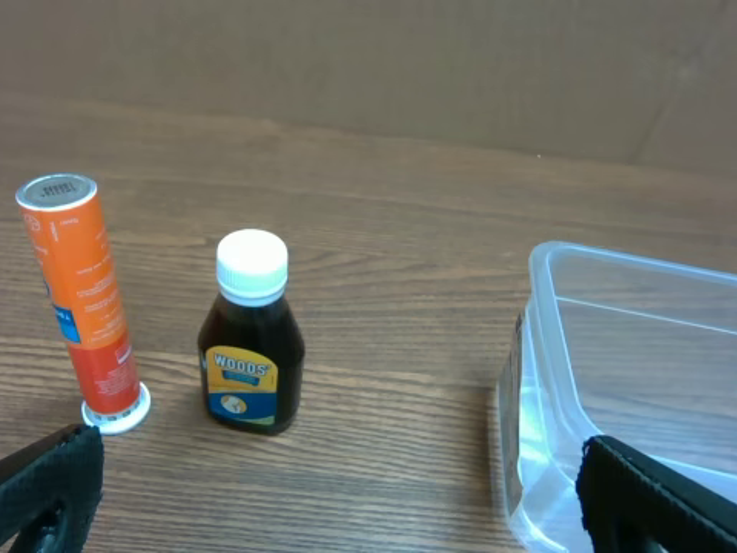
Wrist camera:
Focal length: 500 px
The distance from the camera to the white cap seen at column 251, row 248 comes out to 21cm.
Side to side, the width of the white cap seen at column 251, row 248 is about 3cm.
